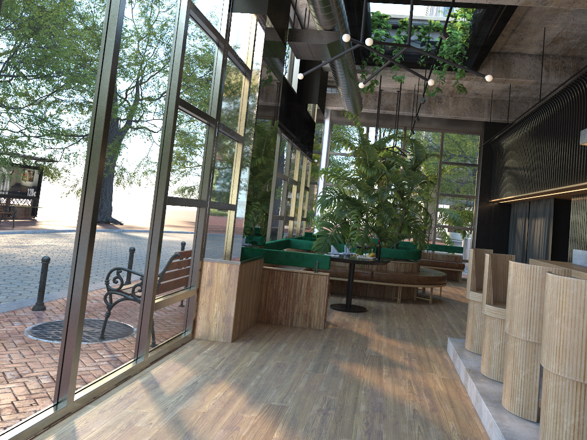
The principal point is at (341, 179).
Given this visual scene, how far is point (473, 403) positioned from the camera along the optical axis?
12.5 feet

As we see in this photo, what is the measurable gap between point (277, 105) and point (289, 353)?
281cm

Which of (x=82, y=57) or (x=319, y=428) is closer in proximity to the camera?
(x=82, y=57)

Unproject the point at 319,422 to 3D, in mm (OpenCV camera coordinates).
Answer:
(-140, 1541, 3224)

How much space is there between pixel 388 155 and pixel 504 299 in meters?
9.00

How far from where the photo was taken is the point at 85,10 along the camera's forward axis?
9.53ft

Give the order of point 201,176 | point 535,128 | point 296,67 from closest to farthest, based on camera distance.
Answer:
1. point 201,176
2. point 296,67
3. point 535,128

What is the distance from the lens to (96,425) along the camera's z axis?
2891mm

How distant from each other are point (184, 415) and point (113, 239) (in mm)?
1234

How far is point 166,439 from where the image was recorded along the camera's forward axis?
281 centimetres

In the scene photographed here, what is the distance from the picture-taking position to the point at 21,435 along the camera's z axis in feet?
8.53

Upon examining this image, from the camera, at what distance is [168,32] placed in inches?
157

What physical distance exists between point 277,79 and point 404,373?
3442 millimetres

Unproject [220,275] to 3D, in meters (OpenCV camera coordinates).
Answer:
(-1.18, 0.94, 4.98)

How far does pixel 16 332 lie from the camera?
2.58 meters

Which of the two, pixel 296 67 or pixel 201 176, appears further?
pixel 296 67

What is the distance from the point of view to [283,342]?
5.09 m

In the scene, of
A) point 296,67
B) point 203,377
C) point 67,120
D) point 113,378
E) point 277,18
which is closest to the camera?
point 67,120

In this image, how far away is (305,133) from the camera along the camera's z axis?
9.10 m

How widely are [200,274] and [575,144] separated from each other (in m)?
5.39

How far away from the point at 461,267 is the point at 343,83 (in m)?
5.97

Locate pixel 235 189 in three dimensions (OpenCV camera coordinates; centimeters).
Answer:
(-106, 10, 504)

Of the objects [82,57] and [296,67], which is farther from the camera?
[296,67]
